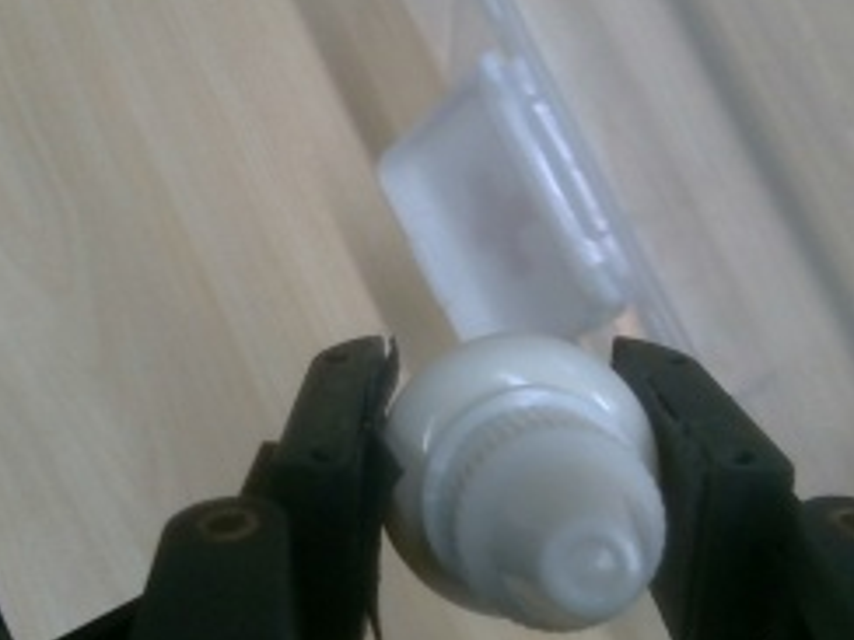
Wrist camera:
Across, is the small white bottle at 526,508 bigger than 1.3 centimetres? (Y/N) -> Y.
